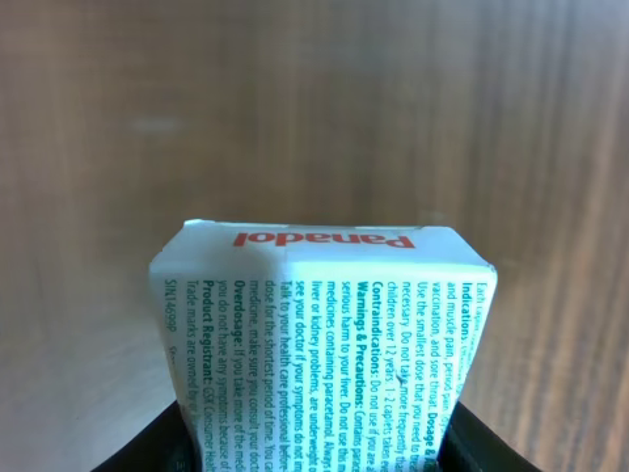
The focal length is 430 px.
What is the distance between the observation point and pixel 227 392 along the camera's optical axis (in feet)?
0.212

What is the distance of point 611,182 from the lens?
0.306ft

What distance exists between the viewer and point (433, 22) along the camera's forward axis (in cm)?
8.4

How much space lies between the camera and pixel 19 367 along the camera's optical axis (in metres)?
0.109

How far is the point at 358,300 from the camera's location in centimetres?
6.1

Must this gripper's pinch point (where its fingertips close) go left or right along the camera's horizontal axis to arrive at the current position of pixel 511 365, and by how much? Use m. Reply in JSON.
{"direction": "right", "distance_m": 0.048}

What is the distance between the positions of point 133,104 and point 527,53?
0.271 feet

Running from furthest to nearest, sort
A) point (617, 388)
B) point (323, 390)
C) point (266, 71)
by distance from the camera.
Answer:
point (617, 388) > point (266, 71) > point (323, 390)

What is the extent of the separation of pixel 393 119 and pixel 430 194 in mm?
18

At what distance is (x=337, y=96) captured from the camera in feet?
0.291

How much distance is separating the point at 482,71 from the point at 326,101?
0.108 feet

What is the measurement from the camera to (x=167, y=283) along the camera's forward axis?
60 millimetres

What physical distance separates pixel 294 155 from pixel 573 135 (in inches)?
2.40

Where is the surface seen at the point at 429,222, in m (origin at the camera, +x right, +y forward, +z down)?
(0.026, 0.096, -0.003)

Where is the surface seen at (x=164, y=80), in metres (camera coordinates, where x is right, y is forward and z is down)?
(-0.031, 0.088, -0.032)

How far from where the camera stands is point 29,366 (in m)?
0.109

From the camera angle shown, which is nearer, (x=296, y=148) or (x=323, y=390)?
(x=323, y=390)

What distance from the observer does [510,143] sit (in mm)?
91

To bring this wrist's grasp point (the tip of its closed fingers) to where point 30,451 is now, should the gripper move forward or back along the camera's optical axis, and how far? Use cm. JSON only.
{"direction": "forward", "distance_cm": 2.2}

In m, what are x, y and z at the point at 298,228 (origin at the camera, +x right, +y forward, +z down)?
(-0.003, 0.074, -0.001)

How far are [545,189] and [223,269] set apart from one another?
7.5 centimetres

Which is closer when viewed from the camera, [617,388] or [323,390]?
[323,390]

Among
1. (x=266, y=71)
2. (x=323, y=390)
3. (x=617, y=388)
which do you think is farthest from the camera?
(x=617, y=388)

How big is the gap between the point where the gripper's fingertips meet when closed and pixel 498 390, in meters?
0.048

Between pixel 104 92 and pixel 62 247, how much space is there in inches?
1.45

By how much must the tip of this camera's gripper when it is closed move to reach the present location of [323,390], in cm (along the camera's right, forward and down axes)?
(-0.1, -3.0, -1.1)

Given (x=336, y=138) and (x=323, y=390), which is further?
(x=336, y=138)
